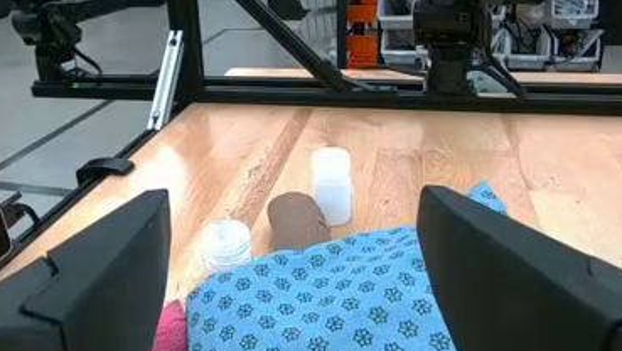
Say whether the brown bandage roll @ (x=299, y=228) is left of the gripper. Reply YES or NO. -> NO
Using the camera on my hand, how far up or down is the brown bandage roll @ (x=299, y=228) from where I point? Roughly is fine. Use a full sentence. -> In gripper coordinates, the vertical delta from the gripper's pointing axis to the brown bandage roll @ (x=299, y=228) is 7 inches down.
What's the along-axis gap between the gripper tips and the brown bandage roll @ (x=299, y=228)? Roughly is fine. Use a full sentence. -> The approach depth from the fingertips to the brown bandage roll @ (x=299, y=228) is about 11 inches.
